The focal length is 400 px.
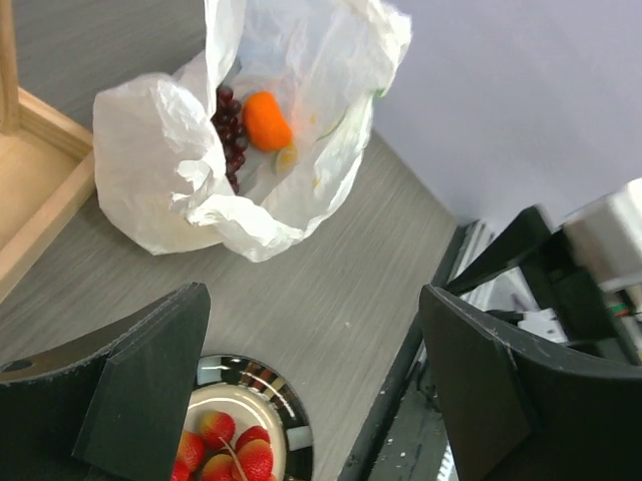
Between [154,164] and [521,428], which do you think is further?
[154,164]

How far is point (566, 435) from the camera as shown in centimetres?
6.4

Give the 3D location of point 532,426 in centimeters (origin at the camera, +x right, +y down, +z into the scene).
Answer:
(3.9, 3.4, 7.2)

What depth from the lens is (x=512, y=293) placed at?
81.9 centimetres

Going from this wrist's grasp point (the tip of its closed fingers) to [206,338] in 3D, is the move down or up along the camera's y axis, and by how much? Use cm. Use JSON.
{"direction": "down", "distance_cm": 9.6}

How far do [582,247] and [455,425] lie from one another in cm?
15.6

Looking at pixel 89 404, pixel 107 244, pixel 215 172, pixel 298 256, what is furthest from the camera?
pixel 298 256

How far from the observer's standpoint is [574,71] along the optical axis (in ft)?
1.935

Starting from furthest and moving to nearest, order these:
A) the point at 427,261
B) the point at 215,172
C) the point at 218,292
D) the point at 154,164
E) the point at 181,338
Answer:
the point at 427,261 > the point at 218,292 > the point at 154,164 > the point at 215,172 > the point at 181,338

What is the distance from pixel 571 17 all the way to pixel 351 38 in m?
0.374

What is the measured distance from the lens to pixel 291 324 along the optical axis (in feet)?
1.746

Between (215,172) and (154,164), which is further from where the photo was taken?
(154,164)

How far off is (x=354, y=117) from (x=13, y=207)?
1.214ft

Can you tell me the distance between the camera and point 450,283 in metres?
0.308

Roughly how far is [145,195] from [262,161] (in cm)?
23.8

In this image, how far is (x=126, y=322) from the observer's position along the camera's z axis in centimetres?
10.5

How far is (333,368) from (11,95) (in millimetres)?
475

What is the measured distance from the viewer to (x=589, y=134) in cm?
63.6

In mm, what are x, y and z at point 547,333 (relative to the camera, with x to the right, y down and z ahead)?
(290, 117, 503)

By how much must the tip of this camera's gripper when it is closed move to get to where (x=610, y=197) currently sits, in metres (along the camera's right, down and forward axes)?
(0.139, -0.039, 0.033)

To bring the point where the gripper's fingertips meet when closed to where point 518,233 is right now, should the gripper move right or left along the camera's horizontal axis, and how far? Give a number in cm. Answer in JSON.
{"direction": "right", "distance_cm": 13.1}

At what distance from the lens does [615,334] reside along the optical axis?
0.704ft

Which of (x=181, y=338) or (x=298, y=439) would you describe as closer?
(x=181, y=338)

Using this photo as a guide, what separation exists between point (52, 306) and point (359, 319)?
39.0 cm

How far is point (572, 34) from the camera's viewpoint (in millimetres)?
562

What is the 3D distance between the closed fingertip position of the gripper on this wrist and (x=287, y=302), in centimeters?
39.9

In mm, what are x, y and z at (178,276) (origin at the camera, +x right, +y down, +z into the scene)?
(-174, 40, 474)
